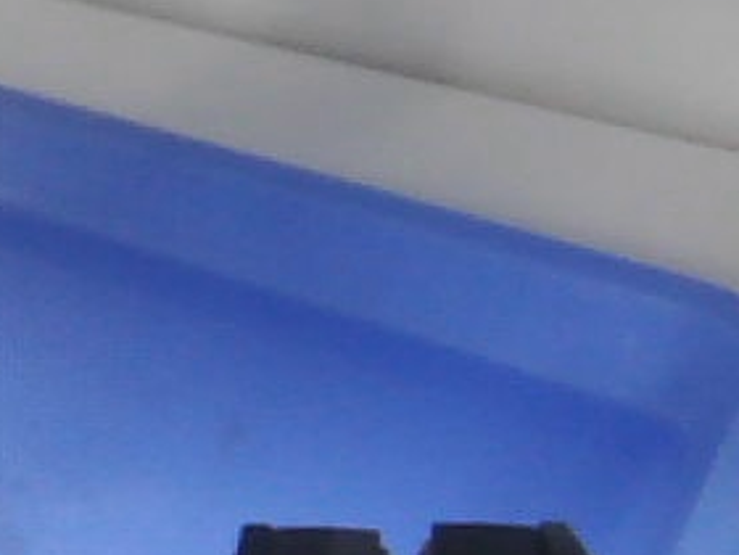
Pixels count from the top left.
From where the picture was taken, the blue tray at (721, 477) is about 28.3 cm away.
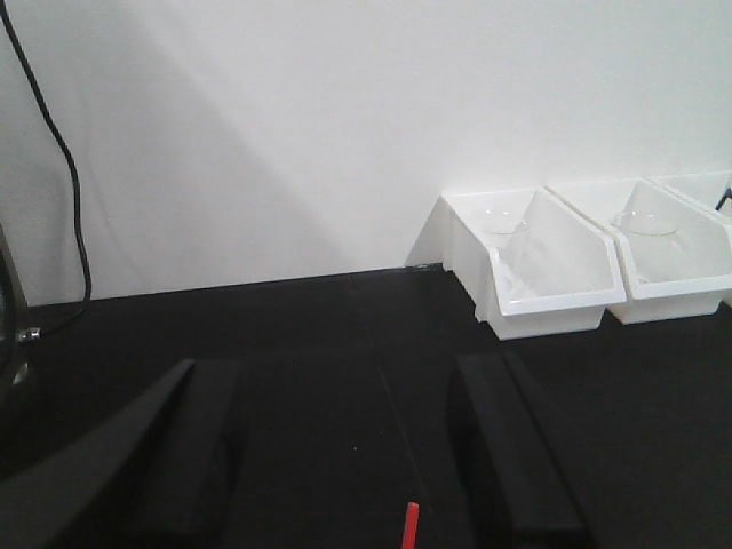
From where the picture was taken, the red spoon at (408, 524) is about 35.2 cm away.
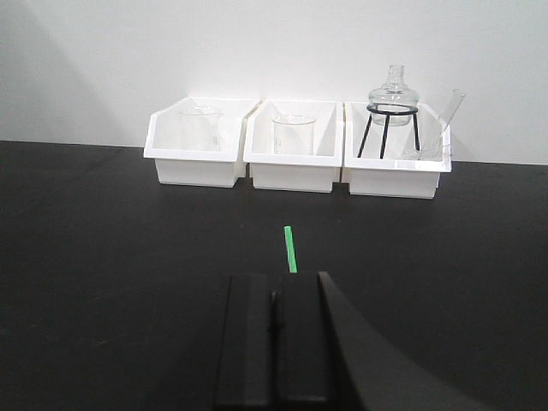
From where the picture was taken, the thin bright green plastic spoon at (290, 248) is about 49.7 cm away.
